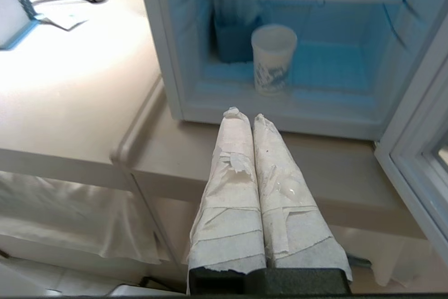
90 mm wide hole, the cup @ <273, 57> pass or not
Return JSON. Answer: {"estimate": true}
Let me know the length of the cup @ <273, 57>. Give it in mm. Roughly is fine. Return JSON. Answer: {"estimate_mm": 110}
depth of the cup @ <273, 57>
Give it in mm. Roughly is fine. Return JSON. Answer: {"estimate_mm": 441}
